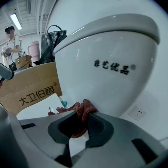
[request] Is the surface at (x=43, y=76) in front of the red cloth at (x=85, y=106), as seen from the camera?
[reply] no
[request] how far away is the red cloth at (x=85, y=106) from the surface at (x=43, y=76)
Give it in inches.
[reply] Looks like 15.4 inches.
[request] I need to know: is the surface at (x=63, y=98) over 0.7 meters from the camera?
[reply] no
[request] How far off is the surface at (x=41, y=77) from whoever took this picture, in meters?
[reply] About 0.301 meters from the camera.
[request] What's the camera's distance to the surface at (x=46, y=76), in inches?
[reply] 13.0 inches, roughly.
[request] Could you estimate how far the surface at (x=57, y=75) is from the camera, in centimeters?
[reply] 38.6 centimeters.
